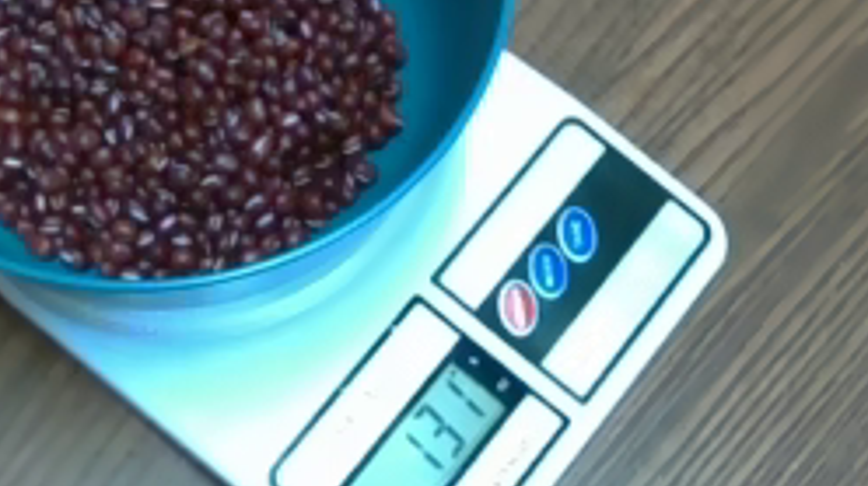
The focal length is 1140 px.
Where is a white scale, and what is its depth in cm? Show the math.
Position in the image: (386, 382)
Edges: (205, 463), (533, 72)
Apparent size = √((533 − 205)² + (463 − 72)²) = 510 px
Physical size ≈ 15.0 cm
Depth = focal length × physical size / apparent size = 1140 × 15.0 / 510 = 33.5 cm
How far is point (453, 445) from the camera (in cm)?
31.1
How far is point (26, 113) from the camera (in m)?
0.303
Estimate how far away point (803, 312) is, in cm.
34.0
